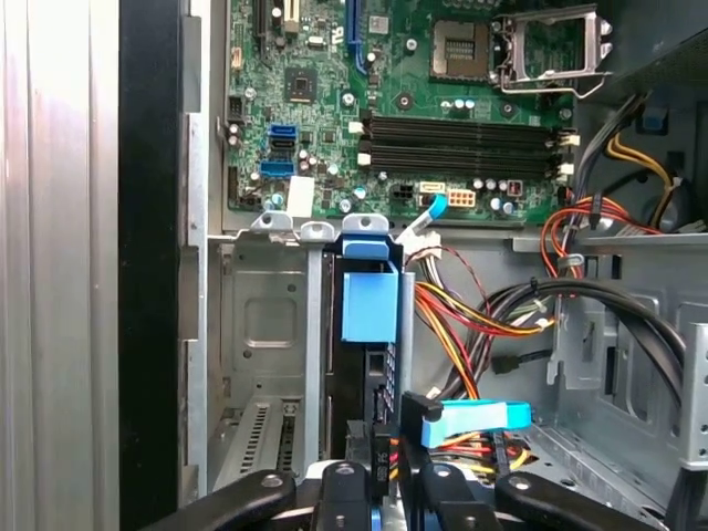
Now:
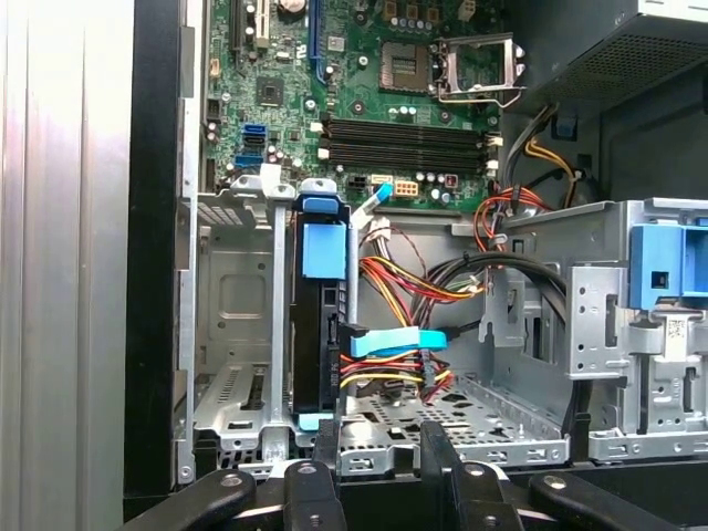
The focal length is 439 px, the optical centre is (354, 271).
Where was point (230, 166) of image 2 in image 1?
[255, 175]
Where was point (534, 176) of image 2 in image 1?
[614, 179]
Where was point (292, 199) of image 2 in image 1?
[330, 241]
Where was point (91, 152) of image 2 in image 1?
[99, 164]
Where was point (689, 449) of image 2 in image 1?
out of view
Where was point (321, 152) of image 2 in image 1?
[361, 157]
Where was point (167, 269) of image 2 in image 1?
[169, 341]
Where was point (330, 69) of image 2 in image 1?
[371, 55]
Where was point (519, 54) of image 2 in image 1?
[605, 31]
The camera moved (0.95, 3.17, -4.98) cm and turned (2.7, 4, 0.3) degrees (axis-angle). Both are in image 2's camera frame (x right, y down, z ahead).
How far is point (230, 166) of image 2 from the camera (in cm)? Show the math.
Same point in image 1: (255, 175)
Lens distortion: small
With the camera's turn undone = (255, 175) rotated by (-2.7, -4, -0.3) degrees = (223, 196)
Parallax in y = 196 − 166 = 30 px
Pixels from centre = 196 − 271 = -75 px
Depth = (focal length × move down − pixels from centre × move ahead) / parallax = (439 × 3.17 − (-75) × (-4.98)) / 30 = (1391.63 − 373.5) / 30 = 1018.13 / 30 = 33.9 cm
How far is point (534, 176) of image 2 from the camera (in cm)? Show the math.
Same point in image 1: (614, 179)
Lens distortion: small
With the camera's turn undone = (614, 179) rotated by (-2.7, -4, -0.3) degrees = (572, 202)
Parallax in x = 572 − 534 = 38 px
Pixels from centre = 572 − 354 = 218 px
Depth = (focal length × move right − pixels from centre × move ahead) / parallax = (439 × 0.95 − 218 × (-4.98)) / 38 = (417.05 − (-1085.64)) / 38 = 1502.69 / 38 = 39.5 cm
